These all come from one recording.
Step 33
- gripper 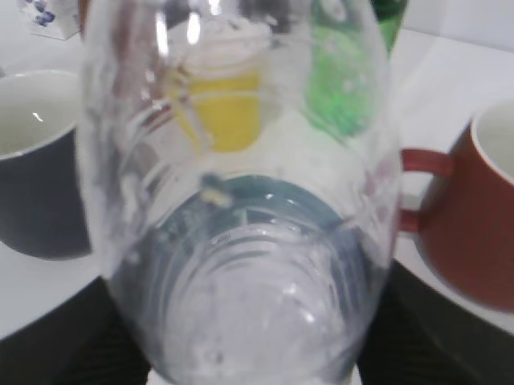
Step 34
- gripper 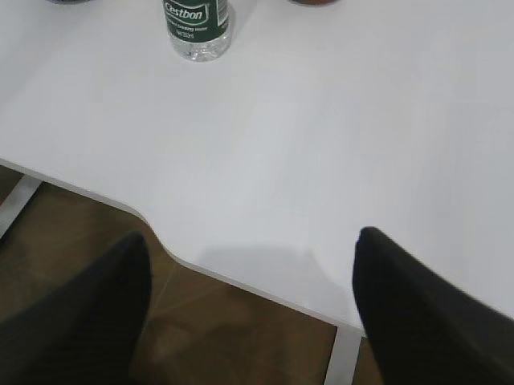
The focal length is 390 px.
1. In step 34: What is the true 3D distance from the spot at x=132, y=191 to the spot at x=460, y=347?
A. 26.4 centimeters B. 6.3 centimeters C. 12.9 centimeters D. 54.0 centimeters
A. 26.4 centimeters
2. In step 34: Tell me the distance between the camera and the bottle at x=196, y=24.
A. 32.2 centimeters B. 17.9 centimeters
A. 32.2 centimeters
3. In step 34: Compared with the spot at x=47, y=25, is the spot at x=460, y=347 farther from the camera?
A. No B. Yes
A. No
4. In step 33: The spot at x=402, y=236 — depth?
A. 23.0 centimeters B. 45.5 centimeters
A. 23.0 centimeters
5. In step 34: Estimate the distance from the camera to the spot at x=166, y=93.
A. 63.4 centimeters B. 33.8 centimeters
B. 33.8 centimeters
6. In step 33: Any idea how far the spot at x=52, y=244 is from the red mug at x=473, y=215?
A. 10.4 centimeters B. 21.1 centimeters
B. 21.1 centimeters
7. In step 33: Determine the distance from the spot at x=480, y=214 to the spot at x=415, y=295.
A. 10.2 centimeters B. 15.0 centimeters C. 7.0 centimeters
A. 10.2 centimeters
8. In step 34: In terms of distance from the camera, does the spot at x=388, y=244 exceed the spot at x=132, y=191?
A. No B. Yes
A. No
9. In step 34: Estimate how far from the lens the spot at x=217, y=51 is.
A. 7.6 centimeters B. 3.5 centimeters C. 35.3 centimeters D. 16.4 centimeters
C. 35.3 centimeters
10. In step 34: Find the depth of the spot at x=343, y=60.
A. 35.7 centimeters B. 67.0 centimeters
A. 35.7 centimeters
